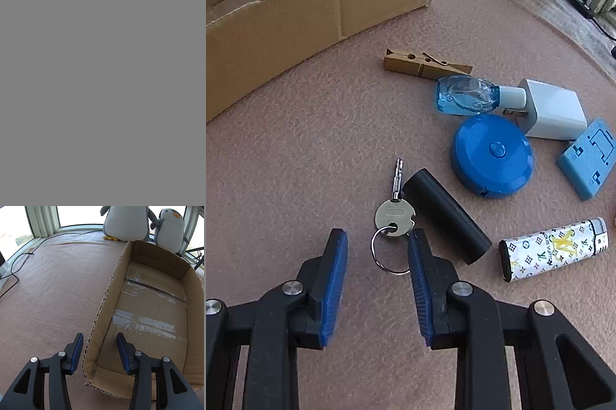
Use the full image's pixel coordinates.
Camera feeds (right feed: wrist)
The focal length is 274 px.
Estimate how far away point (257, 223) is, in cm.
13.2
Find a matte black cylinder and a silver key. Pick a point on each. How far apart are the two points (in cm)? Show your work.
Matte black cylinder: pixel (446, 215), depth ≈ 12.3 cm
Silver key: pixel (394, 213), depth ≈ 13.6 cm
Offset across the image ≈ 2.4 cm
Depth offset = 13.6 - 12.3 = 1.3 cm
Total distance = √(offset across the image² + depth offset²) = √(2.4² + 1.3²) = 2.7 cm
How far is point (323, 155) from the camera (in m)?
0.149
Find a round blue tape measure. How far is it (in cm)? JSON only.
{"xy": [491, 156], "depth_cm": 13.8}
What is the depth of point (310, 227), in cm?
13.3
